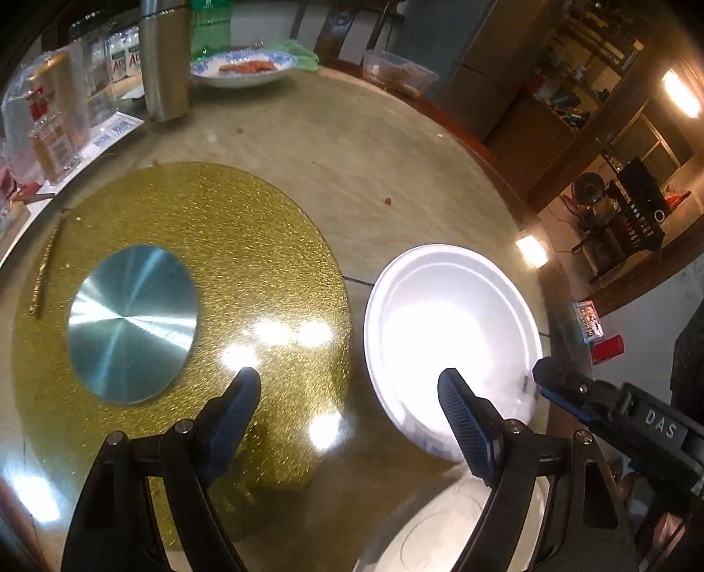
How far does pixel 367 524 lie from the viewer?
0.15 m

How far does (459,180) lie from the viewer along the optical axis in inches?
13.52

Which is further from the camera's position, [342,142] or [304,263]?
[342,142]

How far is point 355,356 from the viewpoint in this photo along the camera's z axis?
0.20m

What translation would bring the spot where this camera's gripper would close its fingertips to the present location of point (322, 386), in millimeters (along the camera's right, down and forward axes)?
(-17, 23, 37)

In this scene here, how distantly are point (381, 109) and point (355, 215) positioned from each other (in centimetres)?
27.1

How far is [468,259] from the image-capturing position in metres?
0.17

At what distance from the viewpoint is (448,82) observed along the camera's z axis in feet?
2.83

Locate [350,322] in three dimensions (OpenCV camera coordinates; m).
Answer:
(0.001, 0.018, 0.192)

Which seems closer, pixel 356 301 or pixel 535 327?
pixel 535 327

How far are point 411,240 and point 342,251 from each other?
3.02 inches

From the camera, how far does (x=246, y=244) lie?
19.3 cm

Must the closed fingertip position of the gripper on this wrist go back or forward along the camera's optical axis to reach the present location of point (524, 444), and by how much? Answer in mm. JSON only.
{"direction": "back", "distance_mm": 71}

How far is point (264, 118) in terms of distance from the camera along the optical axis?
294mm

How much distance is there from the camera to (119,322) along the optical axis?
0.457ft

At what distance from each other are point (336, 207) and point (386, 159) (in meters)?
0.12

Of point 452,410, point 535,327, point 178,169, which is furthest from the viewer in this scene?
point 178,169

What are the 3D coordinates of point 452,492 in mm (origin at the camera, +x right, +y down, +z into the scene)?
(72, 135, 143)

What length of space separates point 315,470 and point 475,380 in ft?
0.41

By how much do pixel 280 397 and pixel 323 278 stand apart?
9.0 centimetres

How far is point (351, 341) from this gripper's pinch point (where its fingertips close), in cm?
5.7

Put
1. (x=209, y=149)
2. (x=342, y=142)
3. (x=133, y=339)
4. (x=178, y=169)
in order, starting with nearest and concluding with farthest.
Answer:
(x=133, y=339)
(x=178, y=169)
(x=209, y=149)
(x=342, y=142)

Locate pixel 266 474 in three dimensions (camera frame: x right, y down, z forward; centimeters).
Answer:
(-5.1, 10.9, 13.6)

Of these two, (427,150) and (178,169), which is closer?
(178,169)

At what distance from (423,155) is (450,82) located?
0.99 meters

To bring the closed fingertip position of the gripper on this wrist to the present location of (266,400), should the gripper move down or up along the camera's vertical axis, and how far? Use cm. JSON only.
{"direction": "down", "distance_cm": 2.9}

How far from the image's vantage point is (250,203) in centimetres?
21.0
